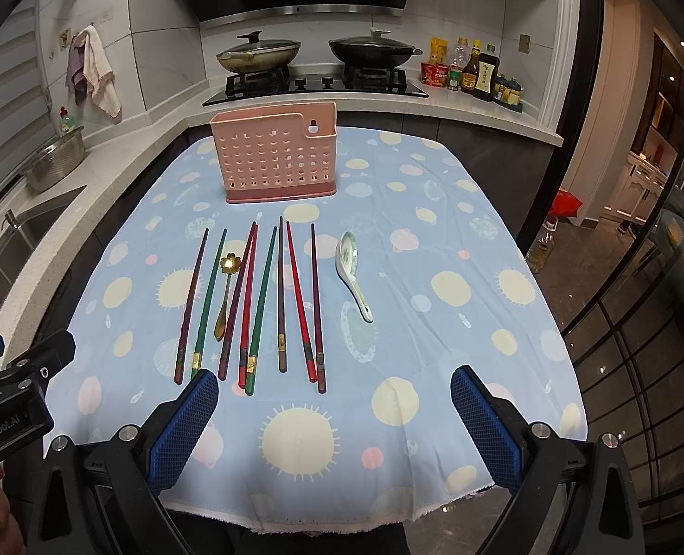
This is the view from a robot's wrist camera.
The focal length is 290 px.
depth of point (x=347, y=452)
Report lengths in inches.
8.3 in

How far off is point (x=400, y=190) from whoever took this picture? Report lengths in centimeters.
48.2 cm

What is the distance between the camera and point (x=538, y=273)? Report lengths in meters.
1.411 m

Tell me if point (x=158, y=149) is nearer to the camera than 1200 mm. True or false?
true

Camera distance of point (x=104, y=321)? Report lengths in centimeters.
28.1 cm

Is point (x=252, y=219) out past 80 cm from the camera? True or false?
false

